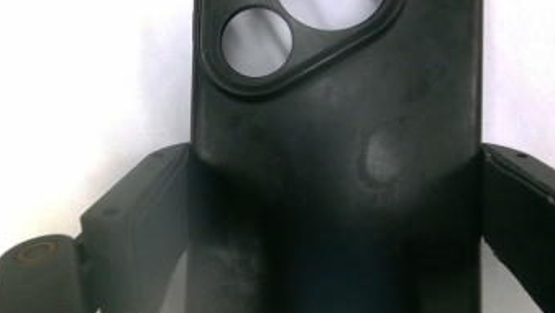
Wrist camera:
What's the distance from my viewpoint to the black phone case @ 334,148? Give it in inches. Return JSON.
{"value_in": 3.1}

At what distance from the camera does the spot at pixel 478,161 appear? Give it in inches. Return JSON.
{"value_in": 3.0}

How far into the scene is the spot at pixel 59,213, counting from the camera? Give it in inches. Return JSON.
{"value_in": 4.2}

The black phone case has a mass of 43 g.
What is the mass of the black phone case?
43 g

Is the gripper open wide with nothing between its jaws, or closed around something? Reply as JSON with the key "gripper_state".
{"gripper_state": "closed around something"}

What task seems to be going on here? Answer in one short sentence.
A gripper seems to be picking up or holding a black phone case.

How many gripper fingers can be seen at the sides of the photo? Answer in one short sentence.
There are two gripper fingers, one on each side.

